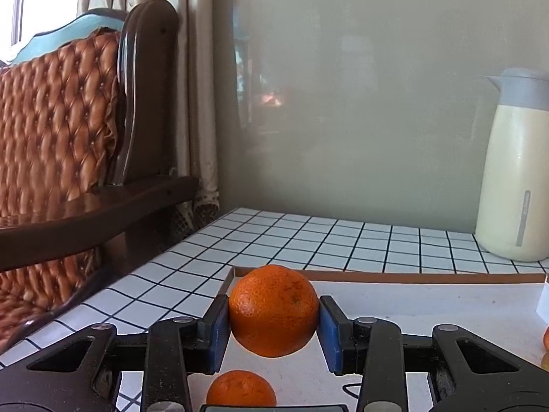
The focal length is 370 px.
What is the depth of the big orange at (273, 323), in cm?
14.1
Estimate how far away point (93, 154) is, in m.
0.567
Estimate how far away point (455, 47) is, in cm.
53.4
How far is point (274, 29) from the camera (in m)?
0.637
